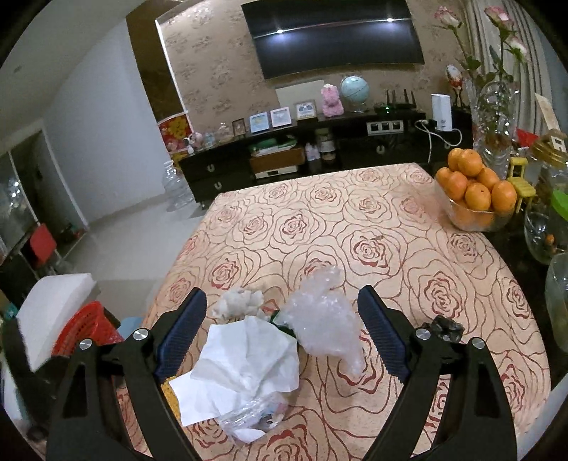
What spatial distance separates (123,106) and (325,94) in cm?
199.0

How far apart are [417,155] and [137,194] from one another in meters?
2.785

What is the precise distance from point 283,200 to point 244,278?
10.18 inches

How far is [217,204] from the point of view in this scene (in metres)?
0.645

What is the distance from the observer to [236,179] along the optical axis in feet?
4.821

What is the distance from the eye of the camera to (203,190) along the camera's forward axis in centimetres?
152.7

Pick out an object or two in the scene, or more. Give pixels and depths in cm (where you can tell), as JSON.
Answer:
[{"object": "small pale wad", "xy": [240, 301], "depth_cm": 25.8}, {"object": "clear plastic wrap", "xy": [323, 326]}, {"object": "crumpled white paper", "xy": [245, 365], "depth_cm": 17.0}]

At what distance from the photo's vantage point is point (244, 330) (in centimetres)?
20.0

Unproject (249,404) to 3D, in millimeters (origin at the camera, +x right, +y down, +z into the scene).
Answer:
(-29, 153, 151)

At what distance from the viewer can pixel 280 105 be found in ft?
4.928

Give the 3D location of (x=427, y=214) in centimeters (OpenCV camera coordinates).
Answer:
(29.0, -3.8, 36.7)

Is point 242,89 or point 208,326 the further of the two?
point 242,89

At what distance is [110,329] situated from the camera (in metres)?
0.283

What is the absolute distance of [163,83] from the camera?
1382mm

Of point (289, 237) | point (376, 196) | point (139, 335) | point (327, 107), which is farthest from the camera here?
point (327, 107)

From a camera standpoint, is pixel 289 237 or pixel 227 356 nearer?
pixel 227 356

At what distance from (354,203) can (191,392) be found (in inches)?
17.85

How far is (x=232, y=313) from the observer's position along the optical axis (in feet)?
0.852
